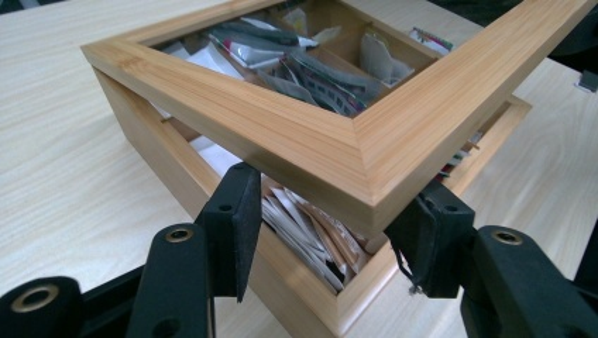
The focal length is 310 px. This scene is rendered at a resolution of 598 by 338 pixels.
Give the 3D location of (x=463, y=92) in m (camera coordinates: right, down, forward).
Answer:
(0.049, -0.023, 0.090)

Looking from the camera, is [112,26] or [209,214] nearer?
[209,214]

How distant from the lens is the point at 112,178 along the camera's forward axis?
24.0 cm

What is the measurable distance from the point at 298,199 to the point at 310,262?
1.63 inches

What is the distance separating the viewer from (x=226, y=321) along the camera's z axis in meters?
0.19

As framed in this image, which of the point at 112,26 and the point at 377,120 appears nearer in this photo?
the point at 377,120

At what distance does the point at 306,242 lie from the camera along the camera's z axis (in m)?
0.15

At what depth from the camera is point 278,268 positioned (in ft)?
0.44

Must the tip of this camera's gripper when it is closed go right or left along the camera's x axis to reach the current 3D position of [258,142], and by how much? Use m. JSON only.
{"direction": "left", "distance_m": 0.021}

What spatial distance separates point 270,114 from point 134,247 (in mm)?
172

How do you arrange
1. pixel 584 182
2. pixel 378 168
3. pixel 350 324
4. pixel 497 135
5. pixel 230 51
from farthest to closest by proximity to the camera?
1. pixel 584 182
2. pixel 230 51
3. pixel 497 135
4. pixel 350 324
5. pixel 378 168

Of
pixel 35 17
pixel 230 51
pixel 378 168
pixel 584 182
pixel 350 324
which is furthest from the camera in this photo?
pixel 35 17

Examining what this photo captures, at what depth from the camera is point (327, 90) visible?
0.22 m

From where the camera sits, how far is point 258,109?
0.09 metres

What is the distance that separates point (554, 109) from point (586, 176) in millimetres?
102

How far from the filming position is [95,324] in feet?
0.19

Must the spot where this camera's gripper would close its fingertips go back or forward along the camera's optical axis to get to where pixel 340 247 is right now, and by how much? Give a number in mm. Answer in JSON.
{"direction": "forward", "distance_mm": 57}

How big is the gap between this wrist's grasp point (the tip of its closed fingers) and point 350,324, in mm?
60

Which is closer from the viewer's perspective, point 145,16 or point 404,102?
point 404,102

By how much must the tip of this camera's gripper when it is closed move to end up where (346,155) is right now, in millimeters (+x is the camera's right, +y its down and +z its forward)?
(2, -11, -38)

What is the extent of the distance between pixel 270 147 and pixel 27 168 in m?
0.26

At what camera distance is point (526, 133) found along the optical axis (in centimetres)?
32.5

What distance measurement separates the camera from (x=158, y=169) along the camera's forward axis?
22.5cm

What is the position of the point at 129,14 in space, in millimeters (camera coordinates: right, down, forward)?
(-217, -198, 388)

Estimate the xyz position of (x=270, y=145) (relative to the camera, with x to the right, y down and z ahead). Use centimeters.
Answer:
(-0.8, -0.6, 8.2)

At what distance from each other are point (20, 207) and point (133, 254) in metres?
0.09

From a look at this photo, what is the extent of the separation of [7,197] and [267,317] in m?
0.21
